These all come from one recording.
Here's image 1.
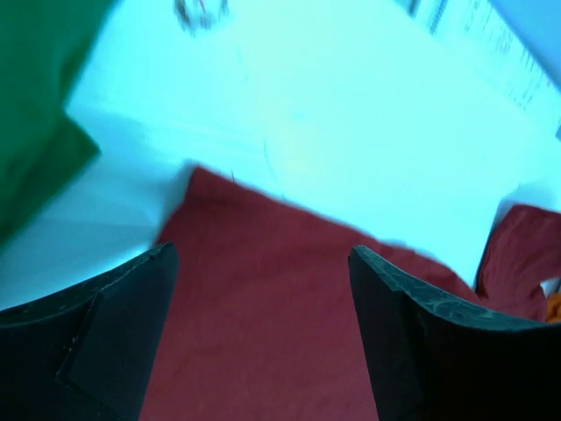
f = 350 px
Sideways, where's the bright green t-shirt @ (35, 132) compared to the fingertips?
2.7 inches to the left
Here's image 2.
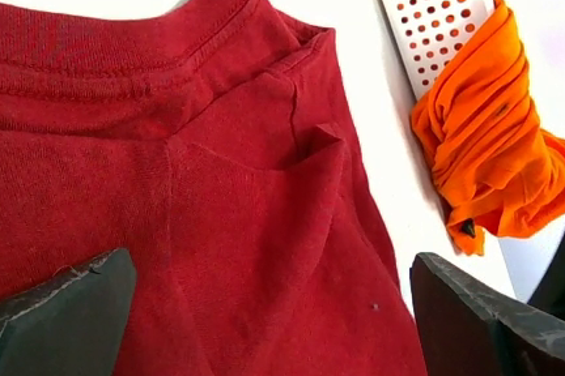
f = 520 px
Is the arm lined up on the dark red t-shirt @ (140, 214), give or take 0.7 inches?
no
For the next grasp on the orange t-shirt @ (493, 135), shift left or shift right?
right
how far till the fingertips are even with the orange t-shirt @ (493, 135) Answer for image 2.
8.6 inches
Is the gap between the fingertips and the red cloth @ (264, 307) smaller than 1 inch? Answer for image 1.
no
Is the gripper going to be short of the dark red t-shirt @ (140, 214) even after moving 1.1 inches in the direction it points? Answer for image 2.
no
